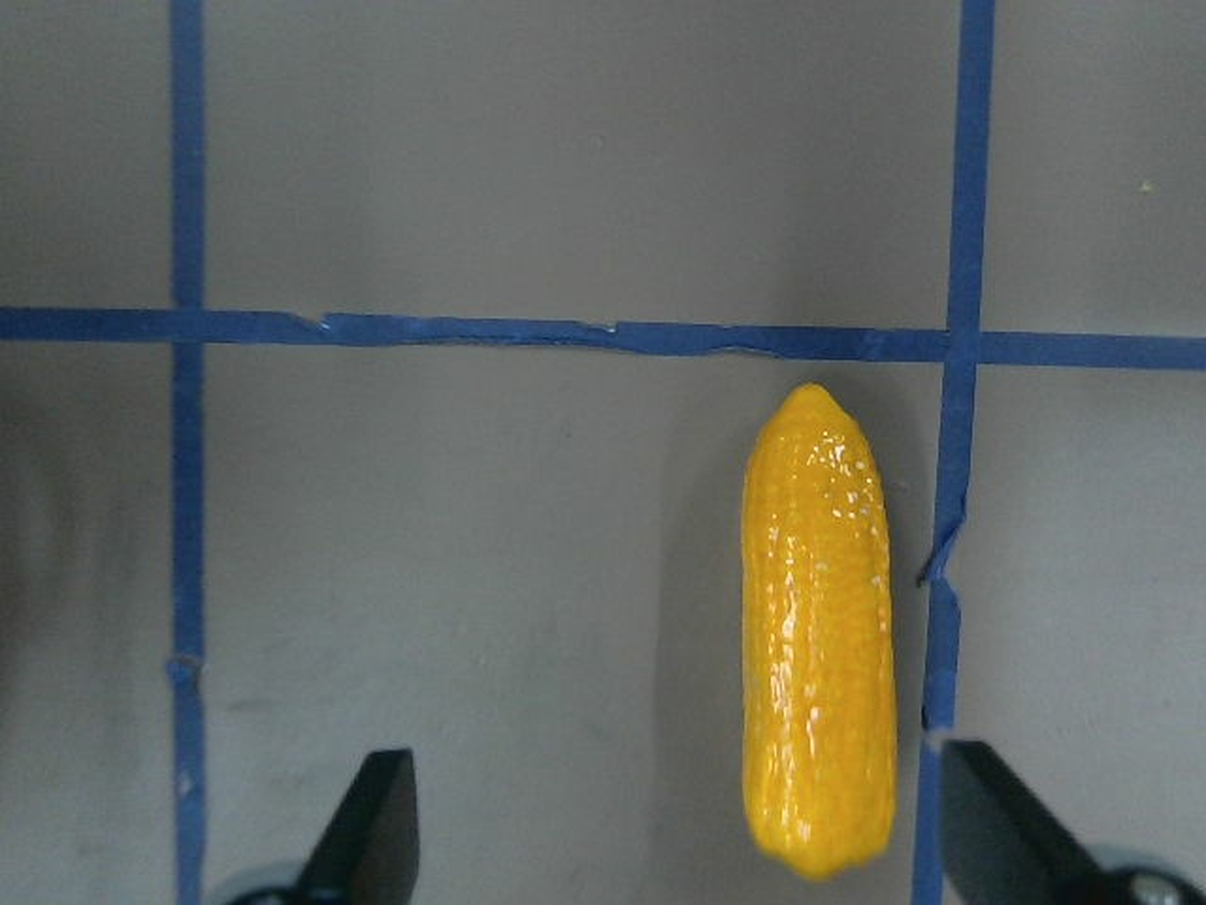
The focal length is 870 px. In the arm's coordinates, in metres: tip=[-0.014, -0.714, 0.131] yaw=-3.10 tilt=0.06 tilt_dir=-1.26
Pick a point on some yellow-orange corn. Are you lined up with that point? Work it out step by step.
Yellow-orange corn: at (814, 526)
Spot straight below the gripper: (653, 628)
Error right in the image ≈ 0.043 m
Error up in the image ≈ 0.035 m
Image right, in the arm's axes = (cos(yaw), sin(yaw)) = (cos(-3.10), sin(-3.10)) = (-0.999, -0.042)
Image up, in the arm's axes = (-sin(yaw), cos(yaw)) = (0.042, -0.999)
Move = error right × image right + error up × image up = 0.043 × (-0.999, -0.042) + 0.035 × (0.042, -0.999) = (-0.041, -0.037) m
Target = tip + move = (-0.014, -0.714) + (-0.041, -0.037) = (-0.055, -0.751) m
Length of the move = √((-0.041)² + (-0.037)²) = 0.055 m
Lined up (within 0.02 m)? 0.055 ≥ 0.02, so no
